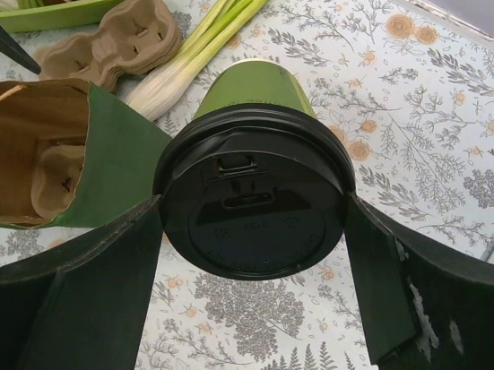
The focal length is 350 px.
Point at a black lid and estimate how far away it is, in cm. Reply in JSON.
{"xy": [253, 181], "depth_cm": 13.4}
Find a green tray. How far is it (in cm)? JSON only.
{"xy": [83, 12], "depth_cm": 52.4}
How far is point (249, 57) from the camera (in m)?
0.54
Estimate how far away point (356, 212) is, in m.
0.13
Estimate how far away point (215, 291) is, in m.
0.48
